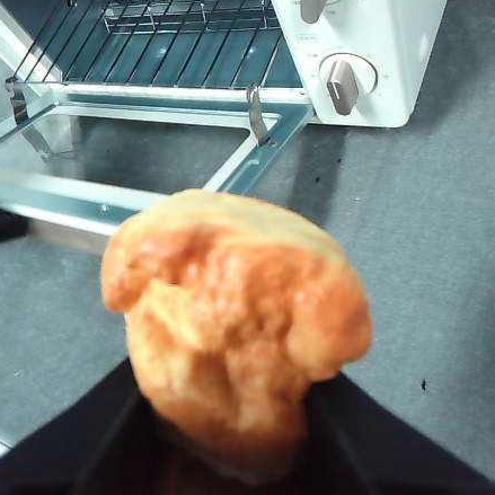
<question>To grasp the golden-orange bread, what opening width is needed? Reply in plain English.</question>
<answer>roughly 43 mm</answer>
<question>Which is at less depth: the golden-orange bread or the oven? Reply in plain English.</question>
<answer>The golden-orange bread is closer to the camera.</answer>
